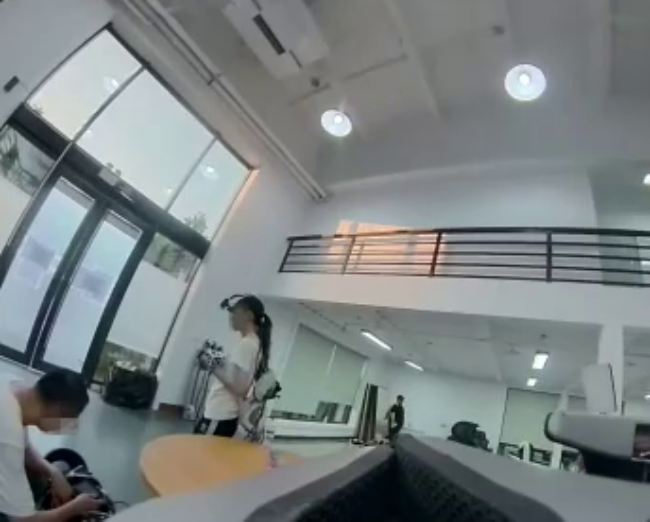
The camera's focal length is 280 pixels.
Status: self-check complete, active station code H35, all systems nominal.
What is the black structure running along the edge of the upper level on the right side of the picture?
It is a metal railing.

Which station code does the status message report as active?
The active station code is H35.

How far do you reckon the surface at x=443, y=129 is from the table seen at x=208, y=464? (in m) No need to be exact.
5.2 m

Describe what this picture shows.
A tilted view of a bright, high-ceilinged indoor space with tall glass doors, an upper level, a round-edged yellowish table and a few people, one standing with a ponytail and one bending down at the left.

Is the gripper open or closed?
No gripper can be clearly made out.

